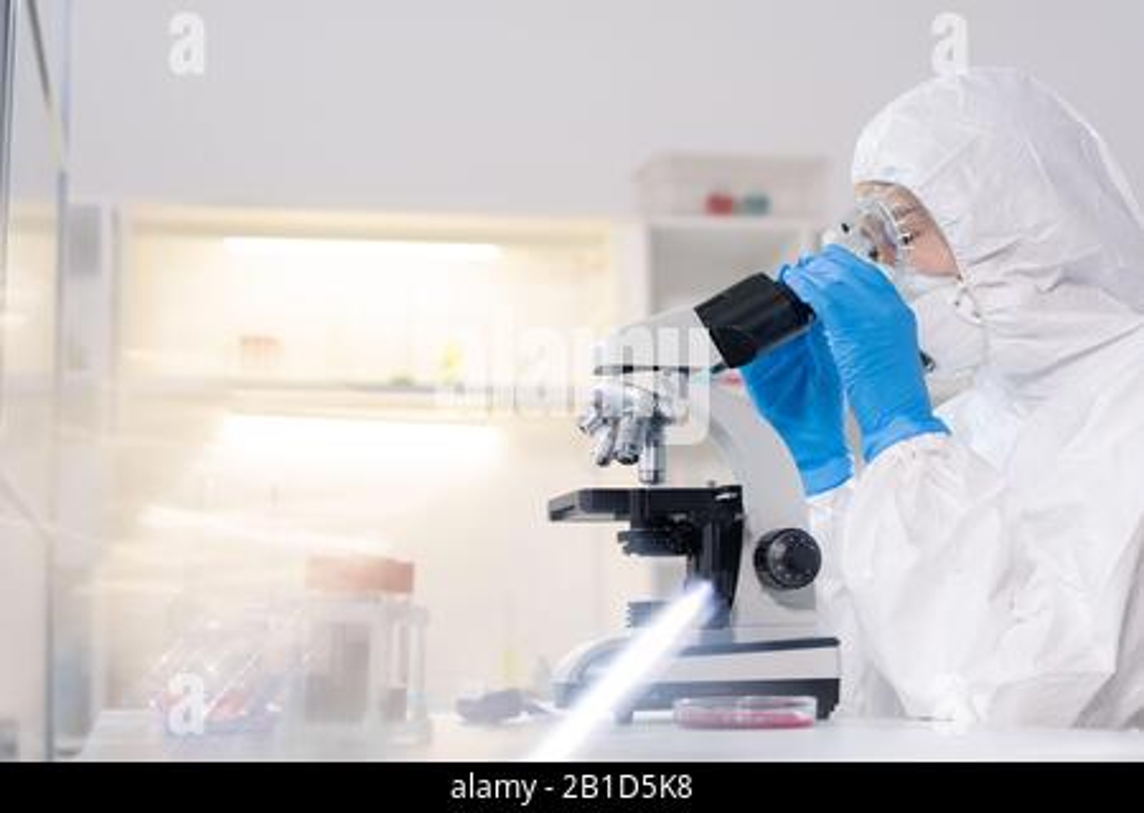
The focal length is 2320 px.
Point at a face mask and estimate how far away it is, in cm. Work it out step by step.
Location: (916, 283)
Opposite edges: (883, 273), (957, 285)
Size in the image = √((957 − 883)² + (285 − 273)²) = 75 px
Real size ≈ 6.3 cm
Depth = focal length × real size ÷ size in the image = 2320 × 6.3 ÷ 75 = 194.9 cm
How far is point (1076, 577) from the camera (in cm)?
172.6
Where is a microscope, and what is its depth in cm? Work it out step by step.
Location: (713, 519)
Opposite edges: (702, 697), (733, 285)
Size in the image = √((733 − 702)² + (697 − 285)²) = 413 px
Real size ≈ 29.1 cm
Depth = focal length × real size ÷ size in the image = 2320 × 29.1 ÷ 413 = 163.5 cm
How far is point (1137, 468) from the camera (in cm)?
174.8
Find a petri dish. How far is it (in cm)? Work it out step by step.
Location: (746, 712)
Opposite edges: (674, 712), (817, 710)
Size in the image = √((817 − 674)² + (712 − 710)²) = 143 px
Real size ≈ 9.2 cm
Depth = focal length × real size ÷ size in the image = 2320 × 9.2 ÷ 143 = 149.3 cm
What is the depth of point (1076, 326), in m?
1.864
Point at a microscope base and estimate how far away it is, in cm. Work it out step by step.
Location: (715, 674)
Opposite edges: (555, 682), (837, 669)
Size in the image = √((837 − 555)² + (682 − 669)²) = 282 px
Real size ≈ 19.4 cm
Depth = focal length × real size ÷ size in the image = 2320 × 19.4 ÷ 282 = 159.6 cm
